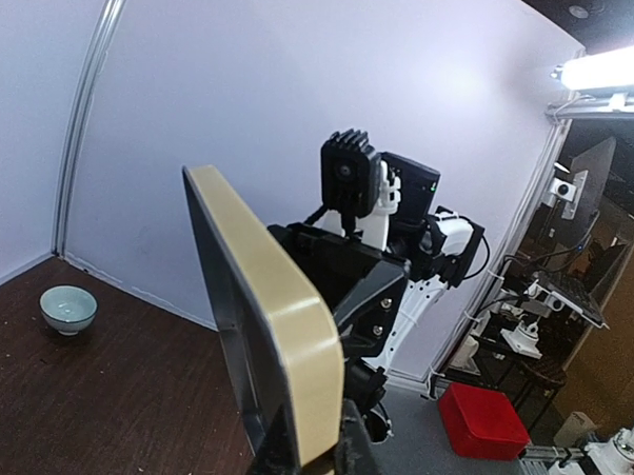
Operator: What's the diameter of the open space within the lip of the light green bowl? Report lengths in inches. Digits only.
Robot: 4
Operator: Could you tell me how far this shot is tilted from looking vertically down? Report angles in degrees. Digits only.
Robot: 74
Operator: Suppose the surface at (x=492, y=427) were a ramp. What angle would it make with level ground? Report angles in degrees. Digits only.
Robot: 0
